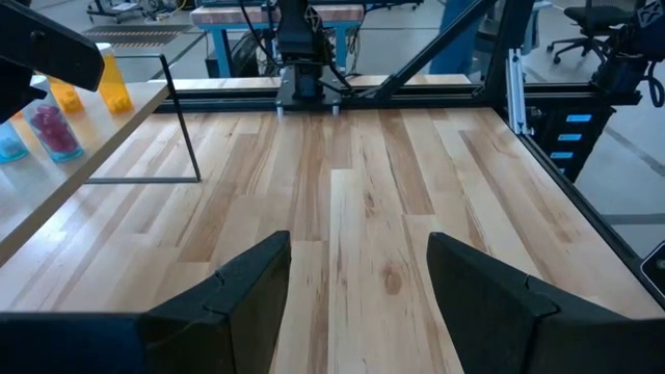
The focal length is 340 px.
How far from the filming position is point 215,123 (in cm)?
63.7

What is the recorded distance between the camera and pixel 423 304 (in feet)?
1.072

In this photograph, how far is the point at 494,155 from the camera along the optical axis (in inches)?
20.84

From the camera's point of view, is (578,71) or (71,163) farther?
(578,71)

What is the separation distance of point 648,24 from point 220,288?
2.640 feet

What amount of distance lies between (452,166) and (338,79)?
307 millimetres

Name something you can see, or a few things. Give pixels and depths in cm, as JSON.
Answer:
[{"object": "shelf", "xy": [96, 133], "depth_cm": 30.5}]

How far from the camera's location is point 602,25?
3118 millimetres

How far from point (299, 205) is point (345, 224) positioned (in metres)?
0.071

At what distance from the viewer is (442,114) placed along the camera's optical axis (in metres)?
0.645

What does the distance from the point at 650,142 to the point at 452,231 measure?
2599 mm

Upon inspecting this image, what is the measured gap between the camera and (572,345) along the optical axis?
0.173 feet

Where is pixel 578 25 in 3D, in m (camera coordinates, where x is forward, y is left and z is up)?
(3.273, -2.396, 1.615)

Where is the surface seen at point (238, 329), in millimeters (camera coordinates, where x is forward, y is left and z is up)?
(61, 17, -25)

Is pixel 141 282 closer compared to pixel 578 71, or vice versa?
pixel 141 282

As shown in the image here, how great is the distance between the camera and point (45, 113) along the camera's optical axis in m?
0.252

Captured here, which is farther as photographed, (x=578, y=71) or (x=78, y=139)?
(x=578, y=71)

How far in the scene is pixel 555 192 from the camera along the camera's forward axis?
0.454 m
